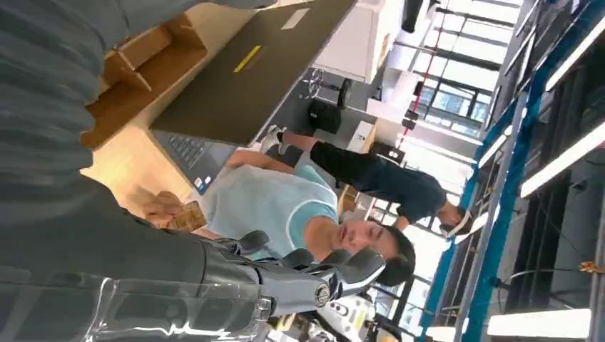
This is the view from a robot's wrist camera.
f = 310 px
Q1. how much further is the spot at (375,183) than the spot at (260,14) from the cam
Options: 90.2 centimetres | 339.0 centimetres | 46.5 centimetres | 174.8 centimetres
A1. 174.8 centimetres

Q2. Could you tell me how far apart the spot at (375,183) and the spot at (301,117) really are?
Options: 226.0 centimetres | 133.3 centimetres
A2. 133.3 centimetres

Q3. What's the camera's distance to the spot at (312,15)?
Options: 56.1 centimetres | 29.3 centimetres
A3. 56.1 centimetres

